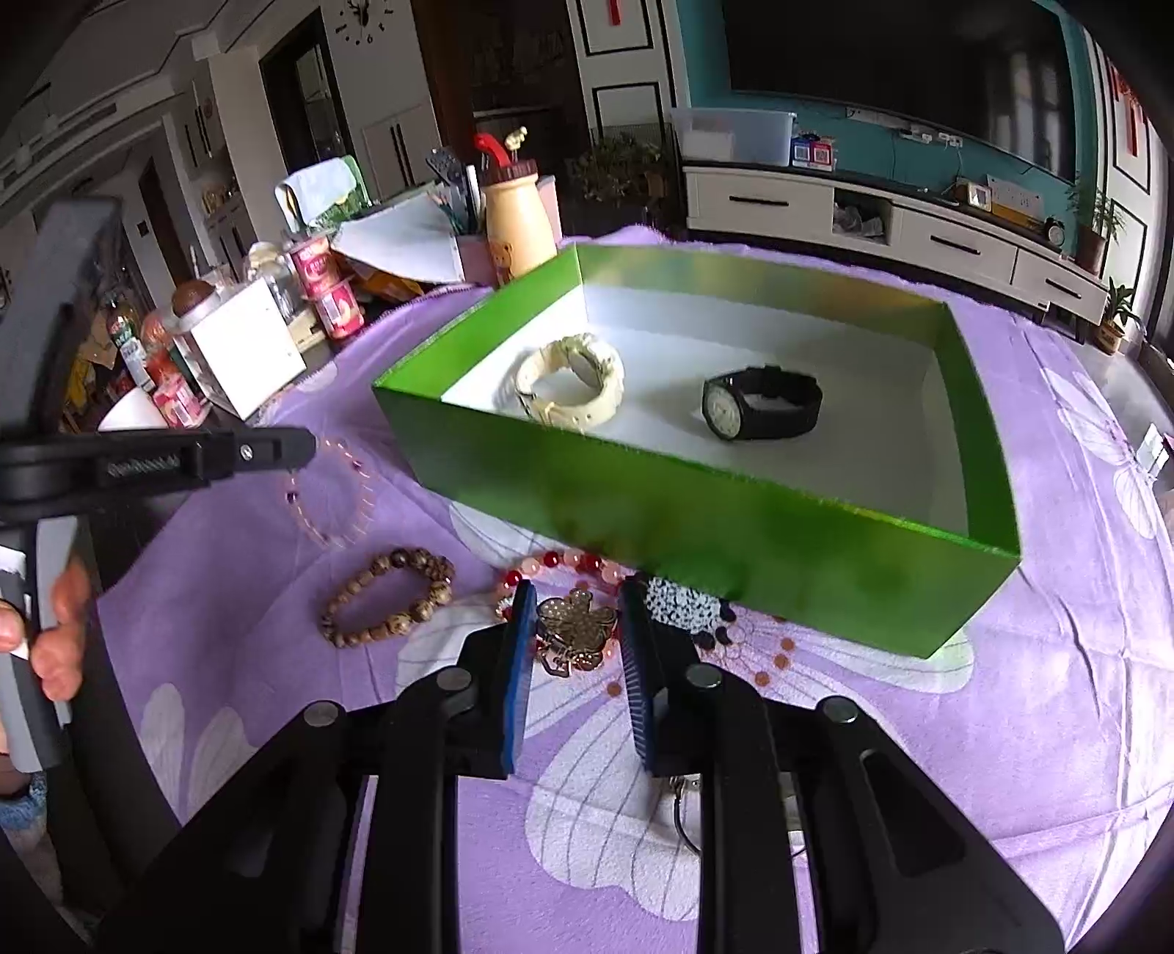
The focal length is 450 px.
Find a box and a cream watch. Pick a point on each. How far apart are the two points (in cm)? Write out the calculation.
Box: pixel (870, 528), depth ≈ 11.1 cm
Cream watch: pixel (593, 359), depth ≈ 26.2 cm
Difference in the image plane ≈ 11.4 cm
Depth difference = 26.2 − 11.1 = 15.1 cm
Distance = √(difference in the image plane² + depth difference²) = √(11.4² + 15.1²) = 18.9 cm
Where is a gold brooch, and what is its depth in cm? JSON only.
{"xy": [572, 630], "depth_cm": 12.0}
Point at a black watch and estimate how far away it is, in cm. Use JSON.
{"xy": [731, 419], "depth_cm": 22.9}
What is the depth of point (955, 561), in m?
0.099
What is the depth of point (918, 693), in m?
0.127
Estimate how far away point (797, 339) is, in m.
0.277
